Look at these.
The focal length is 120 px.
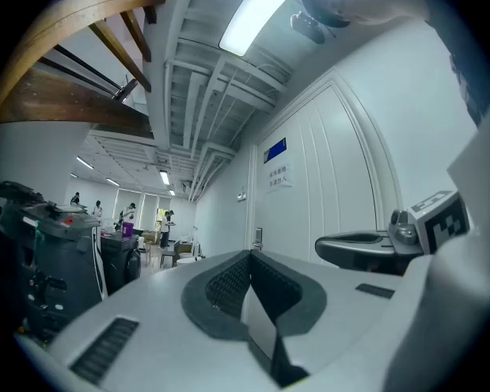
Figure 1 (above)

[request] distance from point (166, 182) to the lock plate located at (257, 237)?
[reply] 3.49 meters
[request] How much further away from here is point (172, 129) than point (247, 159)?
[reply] 0.27 meters
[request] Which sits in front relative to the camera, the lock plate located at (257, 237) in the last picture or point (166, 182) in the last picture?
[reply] the lock plate located at (257, 237) in the last picture
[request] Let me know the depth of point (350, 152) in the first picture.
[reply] 0.42 meters
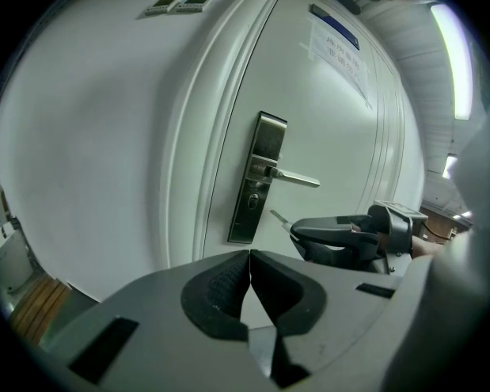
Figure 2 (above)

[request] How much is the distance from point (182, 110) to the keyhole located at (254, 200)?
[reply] 0.24 meters
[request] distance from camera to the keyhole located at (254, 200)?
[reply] 0.28 meters
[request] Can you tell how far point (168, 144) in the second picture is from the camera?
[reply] 0.20 meters
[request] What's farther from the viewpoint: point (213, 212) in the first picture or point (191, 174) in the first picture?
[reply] point (191, 174) in the first picture
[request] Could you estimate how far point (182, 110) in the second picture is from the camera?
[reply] 0.18 meters
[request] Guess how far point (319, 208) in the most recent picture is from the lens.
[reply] 0.34 meters
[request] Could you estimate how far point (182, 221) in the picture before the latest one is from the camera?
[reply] 4.11 meters
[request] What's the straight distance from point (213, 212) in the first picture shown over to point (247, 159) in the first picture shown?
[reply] 1.45 meters
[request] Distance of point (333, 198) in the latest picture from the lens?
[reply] 0.34 meters
